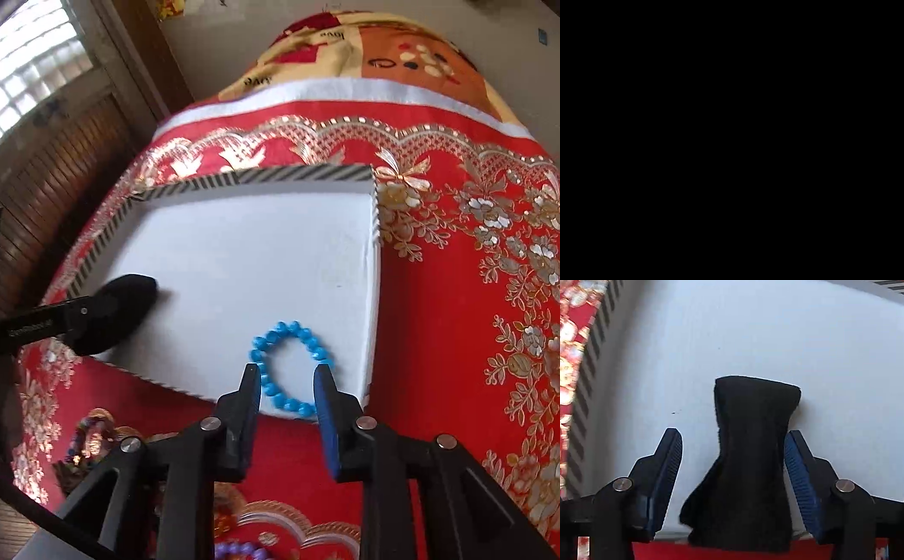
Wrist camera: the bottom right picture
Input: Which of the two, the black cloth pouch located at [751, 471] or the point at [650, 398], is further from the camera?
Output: the point at [650, 398]
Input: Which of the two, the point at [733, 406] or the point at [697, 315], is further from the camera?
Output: the point at [697, 315]
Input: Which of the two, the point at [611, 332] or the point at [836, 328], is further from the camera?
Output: the point at [836, 328]
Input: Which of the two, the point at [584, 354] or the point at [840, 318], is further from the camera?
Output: the point at [840, 318]
